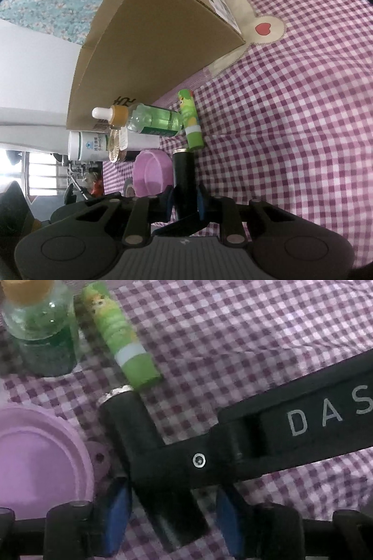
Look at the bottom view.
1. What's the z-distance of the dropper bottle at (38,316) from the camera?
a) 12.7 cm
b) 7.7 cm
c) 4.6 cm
a
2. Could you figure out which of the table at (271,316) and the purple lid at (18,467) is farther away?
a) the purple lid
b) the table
b
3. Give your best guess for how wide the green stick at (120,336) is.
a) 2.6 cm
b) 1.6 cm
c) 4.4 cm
b
